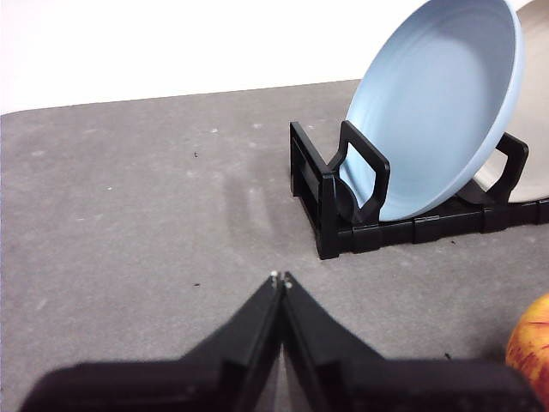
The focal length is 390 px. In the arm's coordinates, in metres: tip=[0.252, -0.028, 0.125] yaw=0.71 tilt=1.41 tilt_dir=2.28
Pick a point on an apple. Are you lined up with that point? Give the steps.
Apple: pixel (527, 355)
Going straight down, the gripper lands: below the picture
Offset right in the picture ≈ 0.108 m
Offset up in the picture ≈ 0.015 m
Picture right, in the arm's axes = (cos(yaw), sin(yaw)) = (cos(0.71), sin(0.71)) = (0.758, 0.652)
Picture up, in the arm's axes = (-sin(yaw), cos(yaw)) = (-0.652, 0.758)
Move = offset right * picture right + offset up * picture up = 0.108 * (0.758, 0.652) + 0.015 * (-0.652, 0.758) = (0.072, 0.082) m
Goal = tip + move = (0.252, -0.028) + (0.072, 0.082) = (0.324, 0.054) m
Length of the move = sqrt(0.072^2 + 0.082^2) = 0.109 m
Lined up (within 0.02 m)? 0.109 >= 0.02, so no
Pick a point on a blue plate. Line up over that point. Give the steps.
Blue plate: pixel (433, 103)
Going straight down, the gripper lands: below the picture
Offset right in the picture ≈ 0.134 m
Offset up in the picture ≈ 0.238 m
Picture right, in the arm's axes = (cos(yaw), sin(yaw)) = (cos(0.71), sin(0.71)) = (0.758, 0.652)
Picture up, in the arm's axes = (-sin(yaw), cos(yaw)) = (-0.652, 0.758)
Move = offset right * picture right + offset up * picture up = 0.134 * (0.758, 0.652) + 0.238 * (-0.652, 0.758) = (-0.054, 0.268) m
Goal = tip + move = (0.252, -0.028) + (-0.054, 0.268) = (0.198, 0.240) m
Length of the move = sqrt((-0.054)^2 + 0.268^2) = 0.273 m
Lined up already (within 0.02 m)? 0.273 >= 0.02, so no
